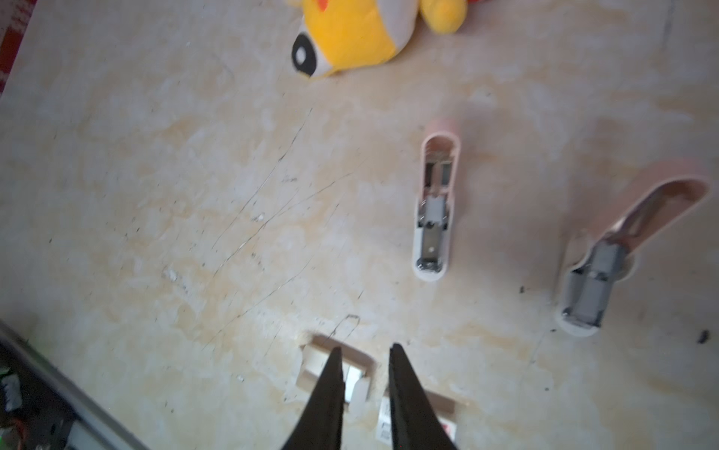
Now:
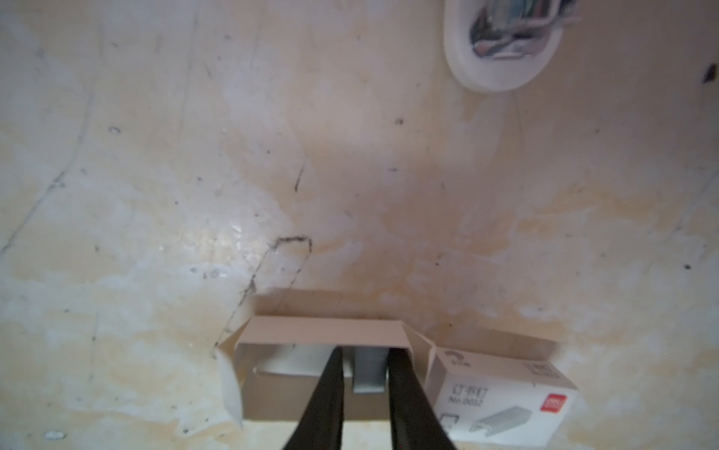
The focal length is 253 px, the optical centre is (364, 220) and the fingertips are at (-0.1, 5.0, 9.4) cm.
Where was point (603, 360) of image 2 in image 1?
[508, 443]
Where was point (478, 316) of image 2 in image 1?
[427, 380]
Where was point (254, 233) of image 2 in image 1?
[341, 311]
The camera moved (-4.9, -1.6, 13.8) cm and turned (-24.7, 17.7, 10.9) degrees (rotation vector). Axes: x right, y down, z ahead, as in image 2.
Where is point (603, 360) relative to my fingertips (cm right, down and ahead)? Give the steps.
In image 1: (508, 443)
Lens distortion: small
Corrected for the turn = (508, 443) rotated by (24.7, -17.7, -10.9) degrees = (419, 268)
Shift in x = 419 − 603 = -184 px
Pixels from centre = 419 − 364 = 55 px
Depth = (focal length × move right − pixels from centre × move ahead) ÷ shift = (253 × (-4.9) − 55 × 13.8) ÷ (-184) = (-1239.7 − 759) ÷ (-184) = -1998.7 ÷ (-184) = 10.9 cm
Right of the camera ≈ 10.3 cm
Down from the camera ≈ 5.7 cm
Offset = (right, down, depth) − fingertips = (10.3, 5.7, 10.9) − (-0.1, 5.0, 9.4) = (10.4, 0.7, 1.5) cm
Between the fingers? no
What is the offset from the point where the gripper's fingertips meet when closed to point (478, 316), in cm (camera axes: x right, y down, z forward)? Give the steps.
In image 1: (427, 380)
Lens distortion: small
Corrected for the turn = (427, 380) rotated by (24.7, -17.7, -10.9) degrees = (358, 246)
Shift in x = 358 − 478 = -120 px
Pixels from centre = 358 − 364 = -6 px
Depth = (focal length × move right − pixels from centre × move ahead) ÷ shift = (253 × (-4.9) − (-6) × 13.8) ÷ (-120) = (-1239.7 − (-82.8)) ÷ (-120) = -1156.9 ÷ (-120) = 9.6 cm
Right of the camera ≈ 4.3 cm
Down from the camera ≈ 3.5 cm
Offset = (right, down, depth) − fingertips = (4.3, 3.5, 9.6) − (-0.1, 5.0, 9.4) = (4.4, -1.5, 0.2) cm
Between the fingers? maybe
